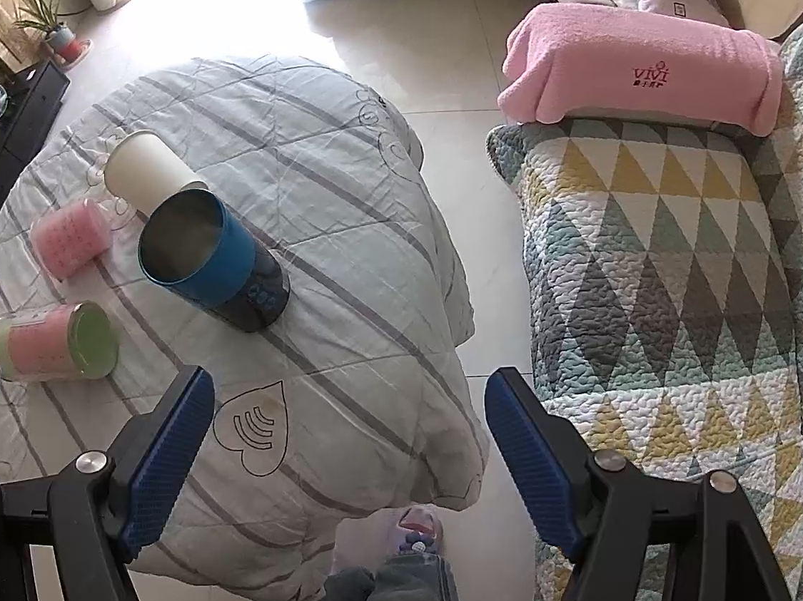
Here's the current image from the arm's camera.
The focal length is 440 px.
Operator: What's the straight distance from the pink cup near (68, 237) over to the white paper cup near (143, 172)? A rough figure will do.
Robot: Approximately 10 centimeters.
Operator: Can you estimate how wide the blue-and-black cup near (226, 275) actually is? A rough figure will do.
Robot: Approximately 6 centimeters.
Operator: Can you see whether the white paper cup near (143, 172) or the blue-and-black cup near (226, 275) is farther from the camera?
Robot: The white paper cup.
